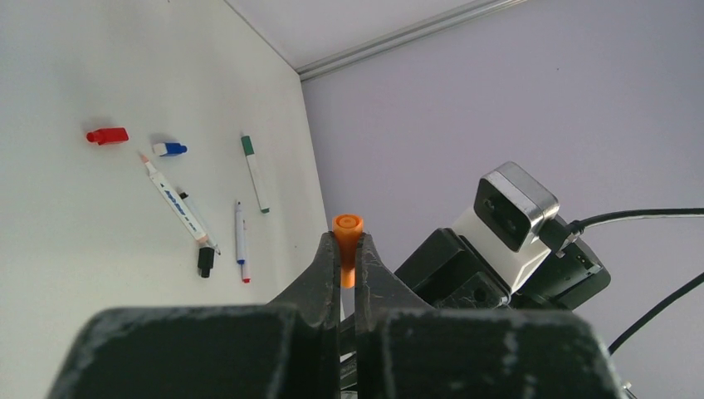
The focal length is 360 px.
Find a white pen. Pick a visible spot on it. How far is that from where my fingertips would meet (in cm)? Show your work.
Where the fingertips would meet: at (350, 243), depth ≈ 14.9 cm
White pen: at (169, 194), depth ≈ 37.4 cm
Forward = object depth - fingertip depth = 37.4 - 14.9 = 22.5 cm
Right of the fingertips ≈ -19.2 cm
Down from the fingertips ≈ -2.4 cm
Straight-line distance = sqrt(forward^2 + right^2 + down^2) = sqrt(22.5^2 + (-19.2)^2 + (-2.4)^2) = 29.7 cm
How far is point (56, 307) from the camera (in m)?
0.253
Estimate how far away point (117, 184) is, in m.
0.323
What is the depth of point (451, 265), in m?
0.227
